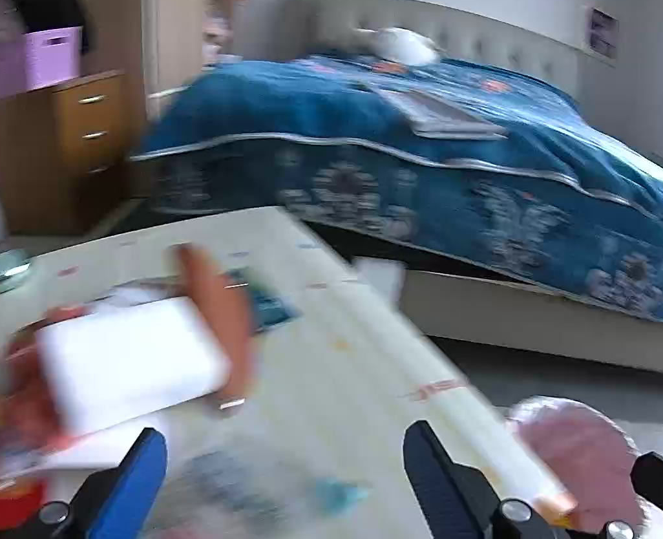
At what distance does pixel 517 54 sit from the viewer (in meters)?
2.058

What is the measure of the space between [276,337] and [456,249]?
43.8cm

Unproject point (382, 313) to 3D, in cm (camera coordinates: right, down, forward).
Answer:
(4.8, 4.0, 36.6)

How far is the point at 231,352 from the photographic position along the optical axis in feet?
0.881

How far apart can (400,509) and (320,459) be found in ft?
0.191

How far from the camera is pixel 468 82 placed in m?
1.831

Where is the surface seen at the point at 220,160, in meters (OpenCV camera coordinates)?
(-0.175, -0.181, 0.614)

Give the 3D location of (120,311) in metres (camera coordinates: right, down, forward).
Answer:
(-0.136, 0.024, 0.231)

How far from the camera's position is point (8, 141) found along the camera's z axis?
1.060 metres

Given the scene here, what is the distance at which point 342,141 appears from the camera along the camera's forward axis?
54.5 cm

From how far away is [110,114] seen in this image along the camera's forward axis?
4.251ft

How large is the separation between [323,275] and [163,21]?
1.529 metres

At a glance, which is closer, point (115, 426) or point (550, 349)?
point (115, 426)

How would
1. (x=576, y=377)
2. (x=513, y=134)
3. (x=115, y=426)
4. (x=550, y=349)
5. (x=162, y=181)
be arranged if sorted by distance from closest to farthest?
(x=115, y=426) < (x=513, y=134) < (x=162, y=181) < (x=550, y=349) < (x=576, y=377)

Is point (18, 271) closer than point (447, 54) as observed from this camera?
Yes

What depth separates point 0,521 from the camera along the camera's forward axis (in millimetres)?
136

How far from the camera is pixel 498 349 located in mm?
979

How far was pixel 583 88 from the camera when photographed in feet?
6.814

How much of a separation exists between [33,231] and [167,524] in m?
1.567

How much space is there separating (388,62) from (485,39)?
2.541 ft

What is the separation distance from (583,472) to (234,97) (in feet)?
2.534

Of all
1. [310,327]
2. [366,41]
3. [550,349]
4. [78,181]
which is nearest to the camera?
[310,327]

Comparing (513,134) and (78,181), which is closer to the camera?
(513,134)
